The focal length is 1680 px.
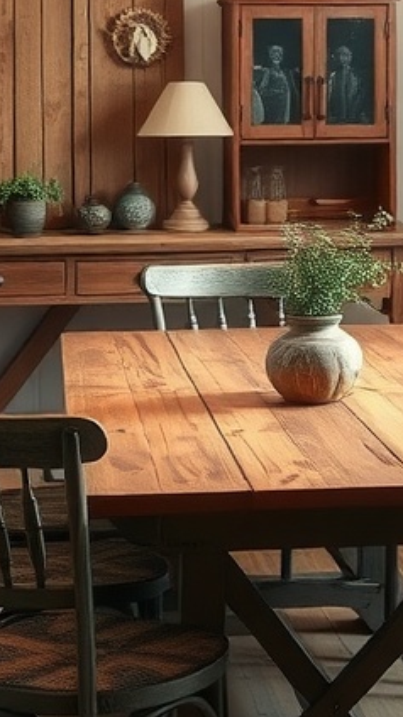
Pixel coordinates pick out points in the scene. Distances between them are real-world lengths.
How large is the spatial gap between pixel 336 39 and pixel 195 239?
0.86 metres

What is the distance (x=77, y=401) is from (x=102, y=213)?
7.46 feet

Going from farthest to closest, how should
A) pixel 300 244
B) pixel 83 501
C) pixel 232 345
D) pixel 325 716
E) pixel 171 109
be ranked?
pixel 171 109 > pixel 232 345 > pixel 300 244 > pixel 325 716 > pixel 83 501

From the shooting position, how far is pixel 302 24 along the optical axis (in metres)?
5.62

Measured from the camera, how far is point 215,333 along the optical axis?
4.34 meters

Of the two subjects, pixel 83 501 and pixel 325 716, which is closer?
pixel 83 501

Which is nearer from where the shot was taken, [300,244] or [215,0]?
[300,244]

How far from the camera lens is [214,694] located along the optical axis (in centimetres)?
285

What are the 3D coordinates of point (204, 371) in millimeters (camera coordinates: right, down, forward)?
(6, 27, 3769)

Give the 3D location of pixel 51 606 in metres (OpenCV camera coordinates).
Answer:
(-0.22, 0.37, 2.59)

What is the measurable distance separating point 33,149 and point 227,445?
3096mm

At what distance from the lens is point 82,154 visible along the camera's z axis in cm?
587

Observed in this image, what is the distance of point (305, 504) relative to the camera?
102 inches

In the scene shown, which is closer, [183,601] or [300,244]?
[183,601]

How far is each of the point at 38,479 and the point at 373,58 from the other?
1808 mm

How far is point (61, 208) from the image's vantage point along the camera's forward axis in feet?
19.2

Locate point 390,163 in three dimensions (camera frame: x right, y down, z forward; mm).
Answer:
(644, -667, 5703)

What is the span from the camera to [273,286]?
14.1 feet

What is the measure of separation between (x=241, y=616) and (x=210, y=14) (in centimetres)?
345

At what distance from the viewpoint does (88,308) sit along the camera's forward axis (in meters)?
6.01

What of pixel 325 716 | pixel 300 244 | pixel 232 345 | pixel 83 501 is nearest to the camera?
pixel 83 501

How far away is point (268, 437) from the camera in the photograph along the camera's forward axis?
3.02 m

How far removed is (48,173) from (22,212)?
0.35 metres
